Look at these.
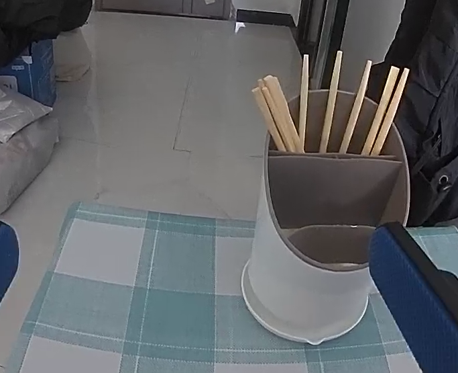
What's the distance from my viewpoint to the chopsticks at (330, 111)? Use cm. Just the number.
30.7
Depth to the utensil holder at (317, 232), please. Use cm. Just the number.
27.9
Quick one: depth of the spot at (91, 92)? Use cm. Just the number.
146.1
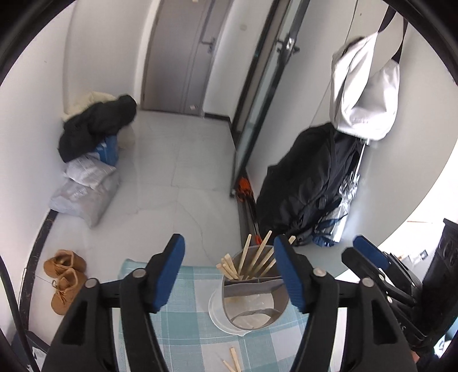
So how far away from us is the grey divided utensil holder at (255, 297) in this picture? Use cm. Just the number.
26.1
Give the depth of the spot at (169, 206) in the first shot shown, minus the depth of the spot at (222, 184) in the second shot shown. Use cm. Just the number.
-20.1
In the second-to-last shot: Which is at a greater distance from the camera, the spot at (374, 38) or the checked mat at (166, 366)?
spot at (374, 38)
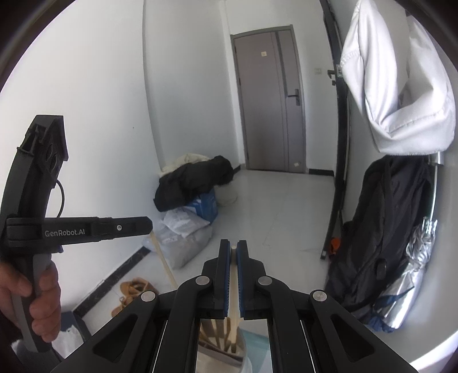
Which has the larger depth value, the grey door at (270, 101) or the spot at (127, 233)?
grey door at (270, 101)
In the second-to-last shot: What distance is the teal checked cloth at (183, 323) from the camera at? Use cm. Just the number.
26.1
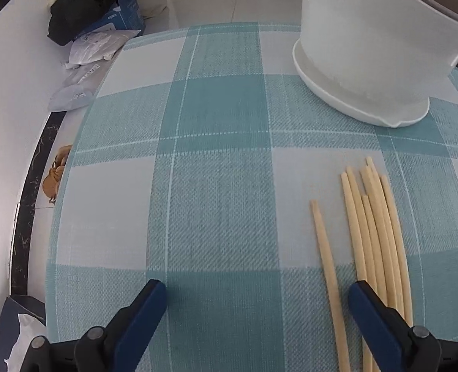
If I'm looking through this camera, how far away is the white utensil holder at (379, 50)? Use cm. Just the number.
8.4
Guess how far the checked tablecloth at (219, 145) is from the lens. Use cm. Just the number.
14.0
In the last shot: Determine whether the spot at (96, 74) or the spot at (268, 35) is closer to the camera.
spot at (268, 35)
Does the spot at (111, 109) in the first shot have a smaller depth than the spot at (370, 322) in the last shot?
Nope.
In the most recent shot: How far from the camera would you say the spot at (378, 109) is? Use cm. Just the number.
11.8
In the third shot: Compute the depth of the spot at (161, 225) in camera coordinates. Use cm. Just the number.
121.9
